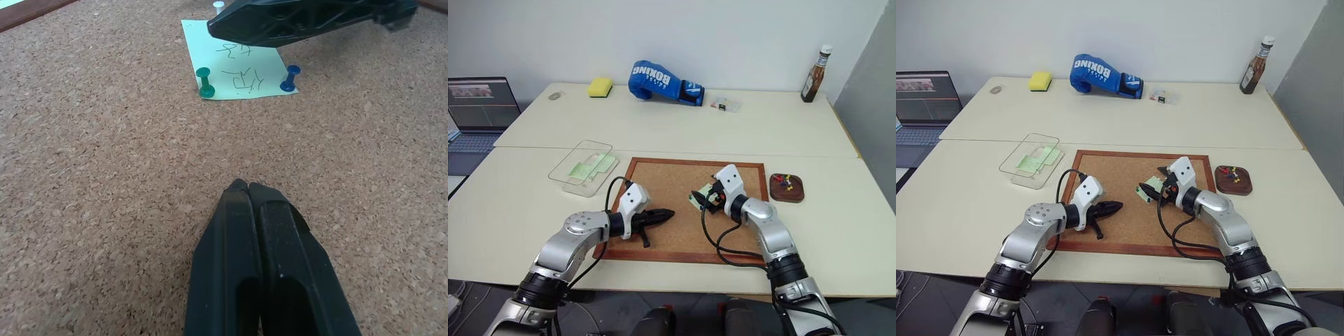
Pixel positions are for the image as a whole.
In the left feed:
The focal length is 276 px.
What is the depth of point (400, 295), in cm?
9.2
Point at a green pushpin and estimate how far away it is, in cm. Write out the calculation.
Location: (205, 82)
Edges: (202, 67), (208, 98)
Apparent span = sqrt((208 - 202)**2 + (98 - 67)**2) = 32 px
Physical span ~ 1.5 cm
Depth = focal length * physical span / apparent span = 276 * 1.5 / 32 = 12.9 cm
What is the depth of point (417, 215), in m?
0.109
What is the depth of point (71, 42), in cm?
15.3
